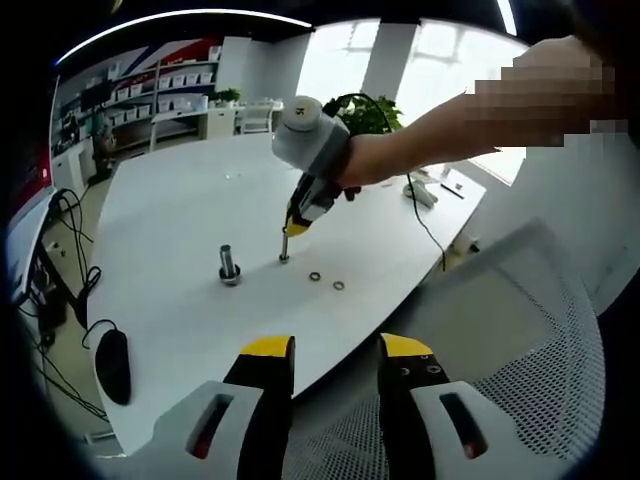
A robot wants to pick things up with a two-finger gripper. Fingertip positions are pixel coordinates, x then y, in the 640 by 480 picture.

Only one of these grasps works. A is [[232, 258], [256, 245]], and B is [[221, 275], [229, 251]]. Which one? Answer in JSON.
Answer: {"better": "B", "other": "finger_hits_object"}

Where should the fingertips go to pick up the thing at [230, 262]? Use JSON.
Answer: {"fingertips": [[214, 271], [240, 256]]}

